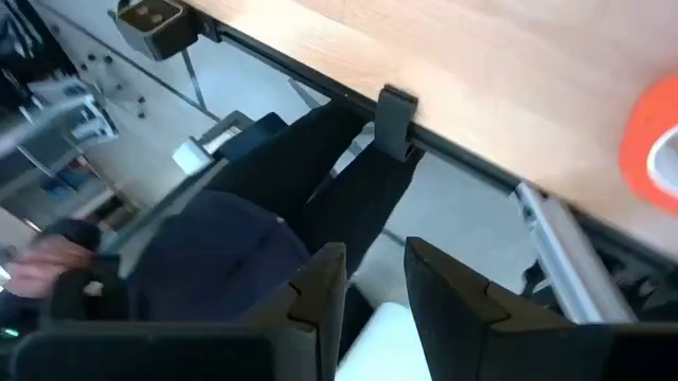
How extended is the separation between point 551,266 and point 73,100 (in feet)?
12.018

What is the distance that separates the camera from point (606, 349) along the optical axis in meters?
0.035

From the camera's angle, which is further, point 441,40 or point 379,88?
point 379,88

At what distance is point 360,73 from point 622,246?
18.7 cm

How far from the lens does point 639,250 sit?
191mm

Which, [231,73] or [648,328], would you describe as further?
[231,73]

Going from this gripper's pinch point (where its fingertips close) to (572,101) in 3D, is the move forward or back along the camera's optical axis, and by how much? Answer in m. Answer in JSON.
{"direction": "forward", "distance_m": 0.050}

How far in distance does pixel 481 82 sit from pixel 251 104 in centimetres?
177.8

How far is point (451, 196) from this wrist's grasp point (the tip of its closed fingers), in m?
1.306

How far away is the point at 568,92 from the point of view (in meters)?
0.158

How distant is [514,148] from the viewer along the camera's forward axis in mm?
197

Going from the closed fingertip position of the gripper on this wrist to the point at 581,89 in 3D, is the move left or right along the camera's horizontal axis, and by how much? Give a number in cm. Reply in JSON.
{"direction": "right", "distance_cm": 9.9}

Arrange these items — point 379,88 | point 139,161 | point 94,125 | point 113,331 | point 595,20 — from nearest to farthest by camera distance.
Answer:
point 113,331
point 595,20
point 379,88
point 94,125
point 139,161

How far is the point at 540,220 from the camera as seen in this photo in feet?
0.667

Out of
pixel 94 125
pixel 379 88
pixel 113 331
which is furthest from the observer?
pixel 94 125

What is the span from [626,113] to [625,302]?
98mm

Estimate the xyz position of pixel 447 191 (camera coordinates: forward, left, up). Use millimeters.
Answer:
(1340, -418, 13)

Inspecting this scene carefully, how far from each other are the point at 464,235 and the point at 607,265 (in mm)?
1335

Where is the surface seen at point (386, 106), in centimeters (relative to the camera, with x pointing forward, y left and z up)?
(22.5, -3.0, 5.8)

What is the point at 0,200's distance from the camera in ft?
11.830

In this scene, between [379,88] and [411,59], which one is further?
[379,88]

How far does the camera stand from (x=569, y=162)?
0.181m

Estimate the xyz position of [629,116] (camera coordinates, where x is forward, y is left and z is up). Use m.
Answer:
(0.149, -0.127, 0.034)

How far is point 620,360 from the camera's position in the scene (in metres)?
0.036

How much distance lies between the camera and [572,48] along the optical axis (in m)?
0.145

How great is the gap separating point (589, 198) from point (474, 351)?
0.565 feet

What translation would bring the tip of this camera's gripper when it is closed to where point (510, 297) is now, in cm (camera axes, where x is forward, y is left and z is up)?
(-4.3, -2.2, -0.2)
